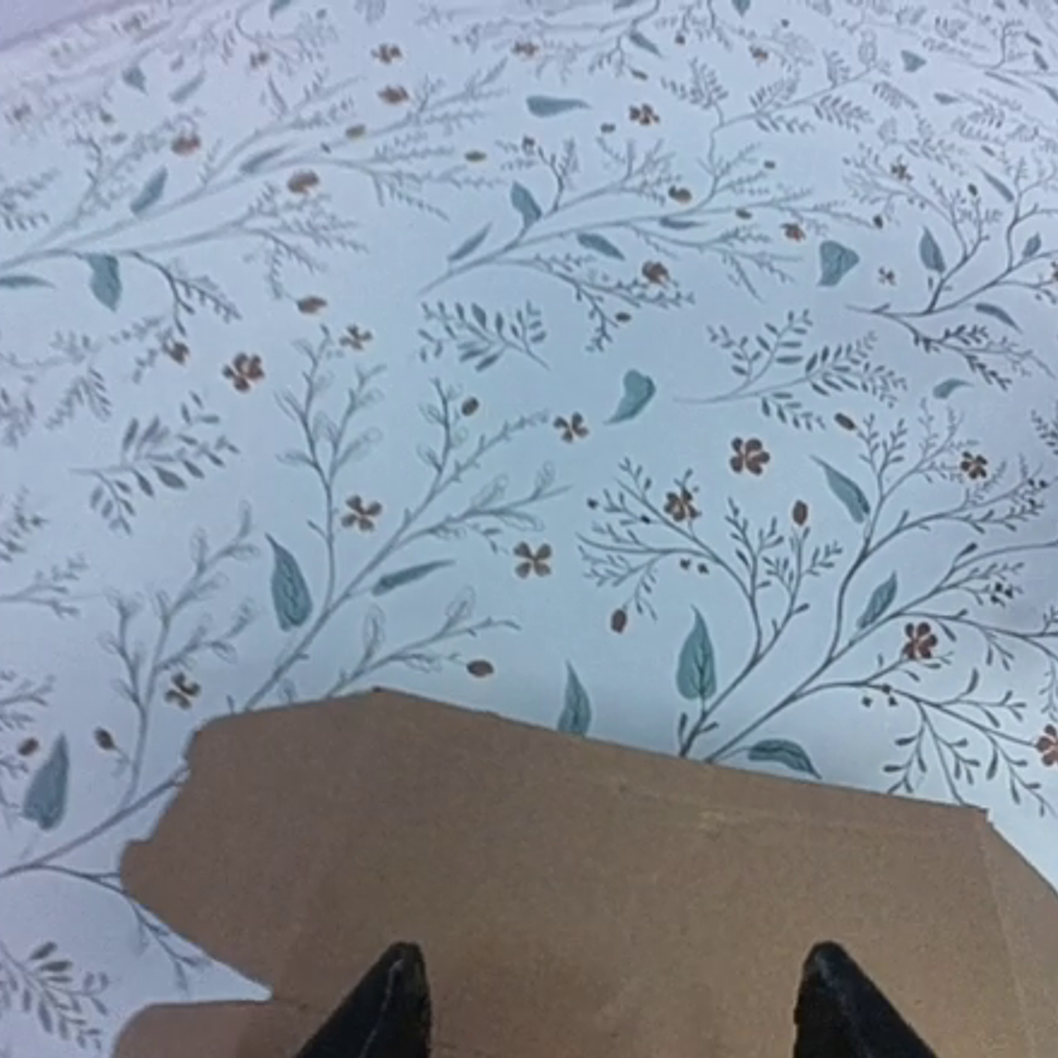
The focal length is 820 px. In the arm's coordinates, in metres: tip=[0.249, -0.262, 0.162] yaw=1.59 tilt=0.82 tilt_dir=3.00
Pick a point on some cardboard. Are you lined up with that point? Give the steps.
Cardboard: pixel (616, 907)
Where the gripper would land if lowered vertically: (554, 941)
Offset right in the image ≈ 0.015 m
Offset up in the image ≈ 0.008 m
Image right, in the arm's axes = (cos(yaw), sin(yaw)) = (cos(1.59), sin(1.59)) = (-0.019, 1.000)
Image up, in the arm's axes = (-sin(yaw), cos(yaw)) = (-1.000, -0.019)
Move = offset right * image right + offset up * image up = 0.015 * (-0.019, 1.000) + 0.008 * (-1.000, -0.019) = (-0.008, 0.015) m
New position = tip + move = (0.249, -0.262) + (-0.008, 0.015) = (0.241, -0.247) m
Distance to move = sqrt((-0.008)^2 + 0.015^2) = 0.017 m
Lined up (within 0.02 m)? 0.017 < 0.02, so yes
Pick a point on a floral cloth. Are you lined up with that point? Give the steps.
Floral cloth: pixel (741, 383)
Where the gripper would land if lowered vertically: (554, 941)
Offset right in the image ≈ 0.079 m
Offset up in the image ≈ 0.204 m
Image right, in the arm's axes = (cos(yaw), sin(yaw)) = (cos(1.59), sin(1.59)) = (-0.019, 1.000)
Image up, in the arm's axes = (-sin(yaw), cos(yaw)) = (-1.000, -0.019)
Move = offset right * image right + offset up * image up = 0.079 * (-0.019, 1.000) + 0.204 * (-1.000, -0.019) = (-0.206, 0.075) m
New position = tip + move = (0.249, -0.262) + (-0.206, 0.075) = (0.043, -0.187) m
Distance to move = sqrt((-0.206)^2 + 0.075^2) = 0.219 m
Lined up (within 0.02 m)? 0.219 >= 0.02, so no
